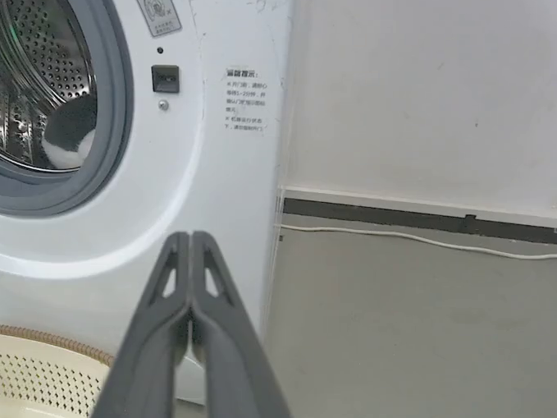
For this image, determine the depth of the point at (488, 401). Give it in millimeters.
666
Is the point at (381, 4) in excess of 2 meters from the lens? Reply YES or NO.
NO
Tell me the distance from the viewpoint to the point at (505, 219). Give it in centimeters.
95.6
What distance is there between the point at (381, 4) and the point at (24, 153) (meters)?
0.652
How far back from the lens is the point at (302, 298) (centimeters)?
79.7
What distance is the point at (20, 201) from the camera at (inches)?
16.1
